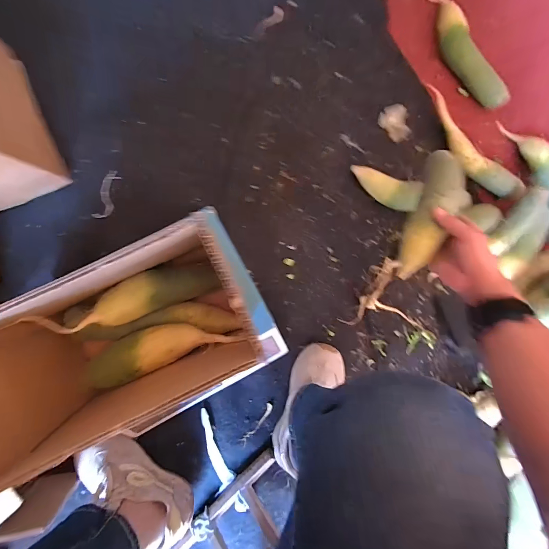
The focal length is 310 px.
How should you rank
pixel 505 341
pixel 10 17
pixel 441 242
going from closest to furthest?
1. pixel 505 341
2. pixel 441 242
3. pixel 10 17

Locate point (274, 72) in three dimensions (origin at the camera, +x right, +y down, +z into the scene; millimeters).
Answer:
(-1, -403, 606)

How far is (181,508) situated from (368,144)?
2.507 ft

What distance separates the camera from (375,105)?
2.048 feet

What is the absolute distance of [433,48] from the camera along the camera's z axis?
0.632 m

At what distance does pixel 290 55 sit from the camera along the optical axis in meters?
0.613

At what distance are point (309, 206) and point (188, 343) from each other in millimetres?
366

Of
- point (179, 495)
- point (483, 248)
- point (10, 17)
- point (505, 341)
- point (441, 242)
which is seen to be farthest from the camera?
point (10, 17)

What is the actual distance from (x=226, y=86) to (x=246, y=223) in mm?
267

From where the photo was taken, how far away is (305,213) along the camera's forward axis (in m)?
0.623

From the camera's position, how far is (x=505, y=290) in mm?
386

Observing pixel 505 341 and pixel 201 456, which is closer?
pixel 505 341

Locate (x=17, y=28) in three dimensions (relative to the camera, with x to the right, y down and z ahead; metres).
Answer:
(-0.556, -0.532, 0.641)

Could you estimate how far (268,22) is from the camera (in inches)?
23.80

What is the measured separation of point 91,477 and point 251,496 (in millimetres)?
292

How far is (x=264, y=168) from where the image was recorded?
60.3 cm

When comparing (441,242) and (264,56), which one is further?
(264,56)

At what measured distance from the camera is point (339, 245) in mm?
631

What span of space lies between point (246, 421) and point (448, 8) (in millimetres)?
899

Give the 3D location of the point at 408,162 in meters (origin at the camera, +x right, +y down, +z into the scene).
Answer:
(0.278, -0.233, 0.640)

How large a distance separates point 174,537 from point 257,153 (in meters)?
0.685

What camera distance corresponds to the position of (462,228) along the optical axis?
40.5cm

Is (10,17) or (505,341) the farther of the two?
(10,17)
